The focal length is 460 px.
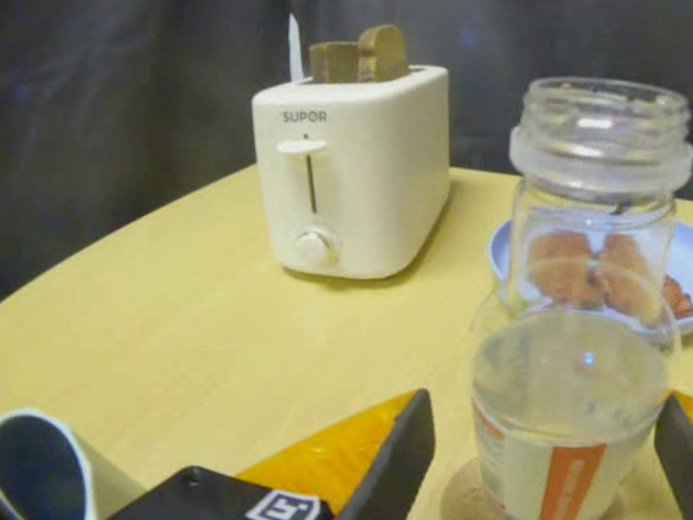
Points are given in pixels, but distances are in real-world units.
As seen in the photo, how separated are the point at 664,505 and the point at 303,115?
0.373m

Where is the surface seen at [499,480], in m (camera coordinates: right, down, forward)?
(0.044, 0.089, 0.137)

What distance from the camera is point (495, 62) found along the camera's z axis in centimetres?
64.4

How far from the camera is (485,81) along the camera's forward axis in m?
0.677

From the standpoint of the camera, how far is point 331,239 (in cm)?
38.5

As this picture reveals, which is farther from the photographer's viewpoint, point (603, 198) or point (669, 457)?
point (669, 457)

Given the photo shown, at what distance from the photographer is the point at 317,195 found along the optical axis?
1.219 feet

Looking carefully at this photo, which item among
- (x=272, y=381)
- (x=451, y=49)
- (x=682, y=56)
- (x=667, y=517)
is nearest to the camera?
(x=667, y=517)

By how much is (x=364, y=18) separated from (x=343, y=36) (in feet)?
0.202

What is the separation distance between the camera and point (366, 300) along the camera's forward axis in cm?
36.9

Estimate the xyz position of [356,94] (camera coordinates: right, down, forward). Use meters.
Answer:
(-0.001, -0.139, 0.325)

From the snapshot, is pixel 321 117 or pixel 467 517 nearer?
pixel 467 517

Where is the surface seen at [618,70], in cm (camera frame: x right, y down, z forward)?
(37.0, -32.3, 52.0)

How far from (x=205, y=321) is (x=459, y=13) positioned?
64.0cm

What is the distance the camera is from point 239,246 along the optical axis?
49.9 cm

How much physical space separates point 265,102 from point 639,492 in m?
0.394

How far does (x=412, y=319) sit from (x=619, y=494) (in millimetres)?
202

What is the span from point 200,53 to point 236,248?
0.458 meters

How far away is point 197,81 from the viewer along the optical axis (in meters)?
0.725

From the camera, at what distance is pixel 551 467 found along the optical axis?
0.111 m

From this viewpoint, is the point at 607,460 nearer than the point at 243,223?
Yes

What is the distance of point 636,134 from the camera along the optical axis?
6.8 cm

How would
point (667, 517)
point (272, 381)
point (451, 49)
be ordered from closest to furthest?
point (667, 517) → point (272, 381) → point (451, 49)
